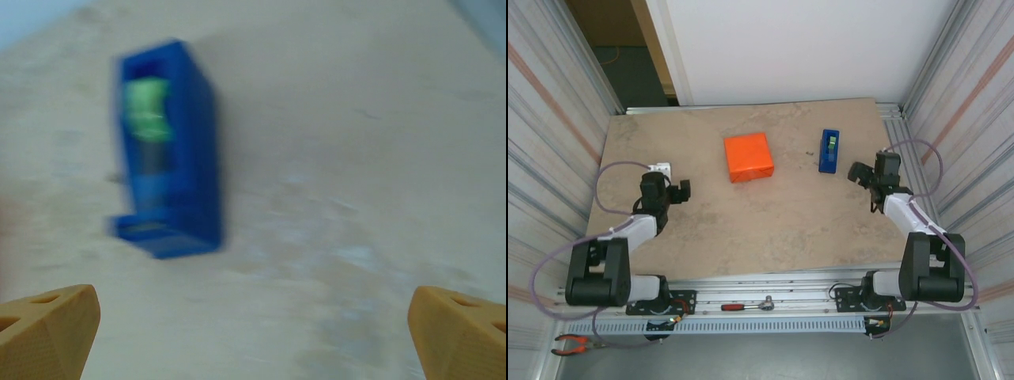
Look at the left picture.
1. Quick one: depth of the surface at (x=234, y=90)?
From the viewpoint of this photo, the surface at (x=234, y=90) is 0.284 m away.
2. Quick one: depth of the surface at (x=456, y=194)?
From the viewpoint of this photo, the surface at (x=456, y=194) is 0.206 m away.
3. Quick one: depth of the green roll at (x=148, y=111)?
From the viewpoint of this photo, the green roll at (x=148, y=111) is 0.204 m away.
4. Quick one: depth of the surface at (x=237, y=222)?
From the viewpoint of this photo, the surface at (x=237, y=222) is 0.242 m away.
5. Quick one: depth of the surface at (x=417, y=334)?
From the viewpoint of this photo, the surface at (x=417, y=334) is 0.090 m away.
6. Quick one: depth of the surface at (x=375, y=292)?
From the viewpoint of this photo, the surface at (x=375, y=292) is 0.200 m away.
